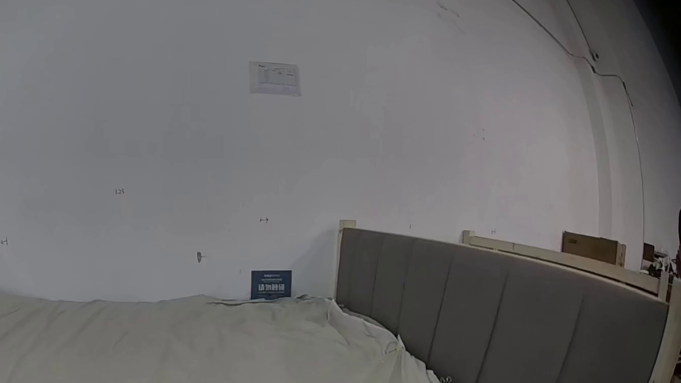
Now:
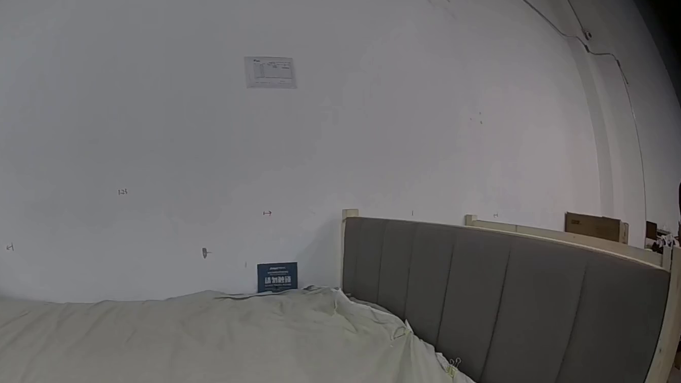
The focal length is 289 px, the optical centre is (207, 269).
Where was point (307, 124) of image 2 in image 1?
[309, 132]
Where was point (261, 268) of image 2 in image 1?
[255, 274]
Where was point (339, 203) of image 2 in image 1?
[337, 214]
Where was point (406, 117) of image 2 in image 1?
[408, 130]
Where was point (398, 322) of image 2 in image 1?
[390, 336]
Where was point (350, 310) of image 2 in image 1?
[342, 322]
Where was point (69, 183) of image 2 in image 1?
[66, 180]
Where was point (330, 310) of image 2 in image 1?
[322, 321]
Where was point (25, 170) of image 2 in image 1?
[23, 165]
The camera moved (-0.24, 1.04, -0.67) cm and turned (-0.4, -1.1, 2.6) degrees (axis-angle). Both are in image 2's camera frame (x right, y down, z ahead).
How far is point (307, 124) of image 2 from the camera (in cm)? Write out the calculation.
Same point in image 1: (309, 132)
Lens distortion: too large to triangulate
Estimated depth ~ 110.1 cm
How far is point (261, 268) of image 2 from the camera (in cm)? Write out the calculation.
Same point in image 1: (255, 274)
Lens distortion: small
Without the rotation = (255, 274) rotated by (0.4, 1.1, -2.6) degrees = (261, 270)
Shift in y = 270 - 268 = 2 px, too small to triangulate
Estimated depth ~ 122.9 cm
